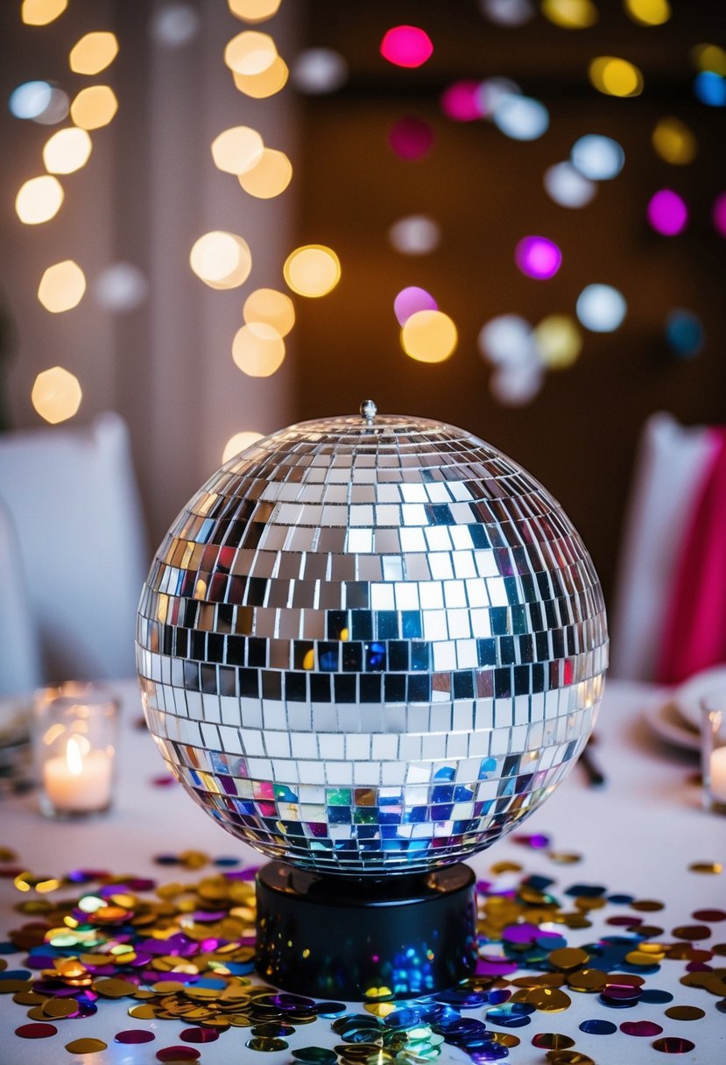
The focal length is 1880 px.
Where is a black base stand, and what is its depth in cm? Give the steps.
Location: (365, 932)
Edges: (257, 932), (474, 932)
Size in pixels = 474 - 257 = 217 px
True size ~ 9.8 cm
Distance = focal length * true size / size in pixels = 1880 * 9.8 / 217 = 84.9 cm
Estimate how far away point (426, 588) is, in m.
0.796
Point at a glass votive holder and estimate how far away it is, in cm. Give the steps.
Location: (74, 749)
Edges: (74, 817), (75, 681)
Size in pixels = sqrt((75 - 74)**2 + (817 - 681)**2) = 136 px
True size ~ 7.7 cm
Distance = focal length * true size / size in pixels = 1880 * 7.7 / 136 = 106.4 cm
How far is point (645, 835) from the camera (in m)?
1.030
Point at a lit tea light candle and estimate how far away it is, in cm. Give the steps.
Location: (78, 779)
Edges: (44, 786), (112, 770)
Size in pixels = sqrt((112 - 44)**2 + (786 - 770)**2) = 70 px
True size ~ 3.9 cm
Distance = focal length * true size / size in pixels = 1880 * 3.9 / 70 = 104.7 cm
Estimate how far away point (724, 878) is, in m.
0.974
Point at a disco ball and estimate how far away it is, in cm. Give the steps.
Location: (370, 644)
Edges: (144, 698), (601, 592)
Size in pixels = sqrt((601 - 144)**2 + (698 - 592)**2) = 469 px
True size ~ 20.2 cm
Distance = focal length * true size / size in pixels = 1880 * 20.2 / 469 = 81.0 cm
